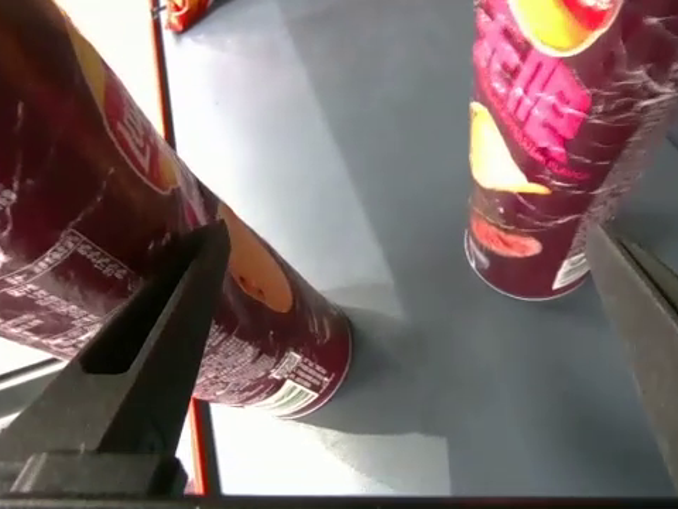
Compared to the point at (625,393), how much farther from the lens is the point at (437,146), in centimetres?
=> 9.5
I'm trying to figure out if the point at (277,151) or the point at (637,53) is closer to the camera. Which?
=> point at (637,53)
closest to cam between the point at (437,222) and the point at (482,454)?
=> point at (482,454)
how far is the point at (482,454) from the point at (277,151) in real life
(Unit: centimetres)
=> 23.6
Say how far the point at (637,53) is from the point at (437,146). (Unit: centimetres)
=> 20.2
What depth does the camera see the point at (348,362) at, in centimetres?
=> 24.4
